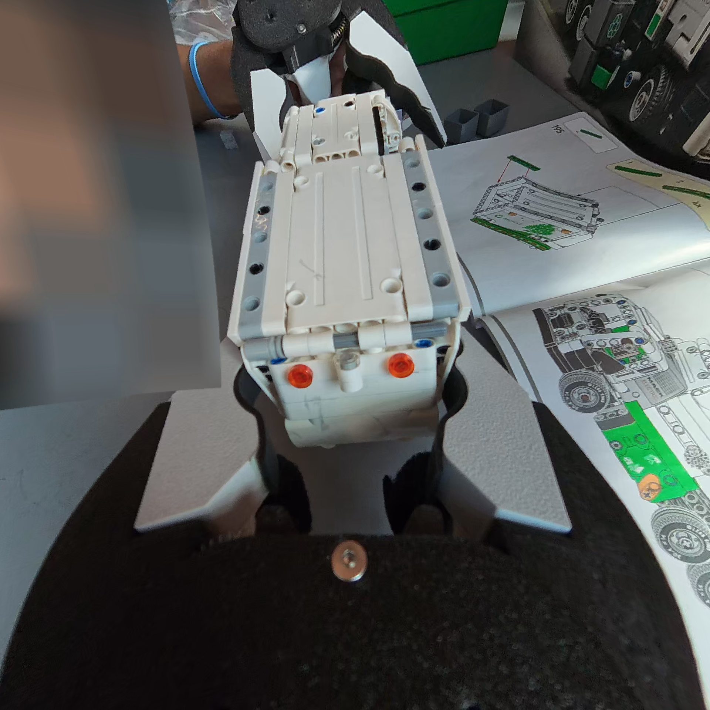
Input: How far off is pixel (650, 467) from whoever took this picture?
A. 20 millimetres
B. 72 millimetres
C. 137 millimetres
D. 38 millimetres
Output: C. 137 millimetres
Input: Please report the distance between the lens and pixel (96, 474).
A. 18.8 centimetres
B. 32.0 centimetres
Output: A. 18.8 centimetres
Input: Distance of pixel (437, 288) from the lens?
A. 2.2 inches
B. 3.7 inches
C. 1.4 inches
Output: B. 3.7 inches
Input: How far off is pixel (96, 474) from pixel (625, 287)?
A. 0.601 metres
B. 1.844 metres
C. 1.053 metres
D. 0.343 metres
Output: D. 0.343 metres
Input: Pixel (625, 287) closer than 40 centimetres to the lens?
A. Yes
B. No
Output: A. Yes
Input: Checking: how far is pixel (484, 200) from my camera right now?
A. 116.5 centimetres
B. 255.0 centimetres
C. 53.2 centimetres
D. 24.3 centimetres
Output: D. 24.3 centimetres
